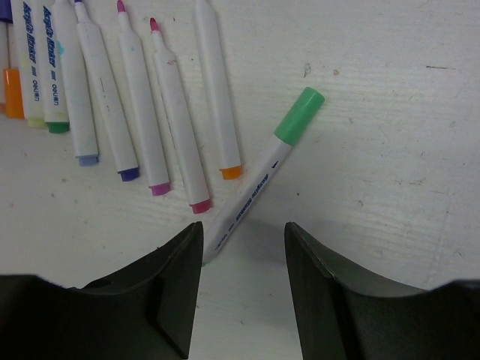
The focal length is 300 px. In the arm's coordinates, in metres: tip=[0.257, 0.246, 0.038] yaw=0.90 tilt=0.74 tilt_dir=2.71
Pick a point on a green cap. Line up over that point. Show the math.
Green cap: pixel (290, 129)
Spot straight below the gripper: (253, 207)
Error right in the picture ≈ 0.022 m
Error up in the picture ≈ 0.045 m
Picture right, in the arm's axes = (cos(yaw), sin(yaw)) = (cos(0.90), sin(0.90)) = (0.622, 0.783)
Picture up, in the arm's axes = (-sin(yaw), cos(yaw)) = (-0.783, 0.622)
Move = error right · picture right + error up · picture up = 0.022 · (0.622, 0.783) + 0.045 · (-0.783, 0.622) = (-0.022, 0.045) m
Target = tip + move = (0.257, 0.246) + (-0.022, 0.045) = (0.235, 0.291) m
Distance to move = √((-0.022)² + 0.045²) = 0.050 m
Lined up to begin with (within 0.02 m)? 0.050 ≥ 0.02, so no
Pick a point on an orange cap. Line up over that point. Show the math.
Orange cap: pixel (232, 172)
Spot straight below the gripper: (253, 207)
Error right in the picture ≈ -0.010 m
Error up in the picture ≈ 0.021 m
Picture right, in the arm's axes = (cos(yaw), sin(yaw)) = (cos(0.90), sin(0.90)) = (0.622, 0.783)
Picture up, in the arm's axes = (-sin(yaw), cos(yaw)) = (-0.783, 0.622)
Move = error right · picture right + error up · picture up = -0.010 · (0.622, 0.783) + 0.021 · (-0.783, 0.622) = (-0.023, 0.005) m
Target = tip + move = (0.257, 0.246) + (-0.023, 0.005) = (0.234, 0.251) m
Distance to move = √((-0.023)² + 0.005²) = 0.024 m
Lined up to begin with (within 0.02 m)? 0.024 ≥ 0.02, so no
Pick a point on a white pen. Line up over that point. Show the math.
White pen: pixel (166, 63)
Spot straight below the gripper: (253, 207)
Error right in the picture ≈ -0.048 m
Error up in the picture ≈ 0.082 m
Picture right, in the arm's axes = (cos(yaw), sin(yaw)) = (cos(0.90), sin(0.90)) = (0.622, 0.783)
Picture up, in the arm's axes = (-sin(yaw), cos(yaw)) = (-0.783, 0.622)
Move = error right · picture right + error up · picture up = -0.048 · (0.622, 0.783) + 0.082 · (-0.783, 0.622) = (-0.094, 0.013) m
Target = tip + move = (0.257, 0.246) + (-0.094, 0.013) = (0.163, 0.259) m
Distance to move = √((-0.094)² + 0.013²) = 0.095 m
Lined up to begin with (within 0.02 m)? 0.095 ≥ 0.02, so no
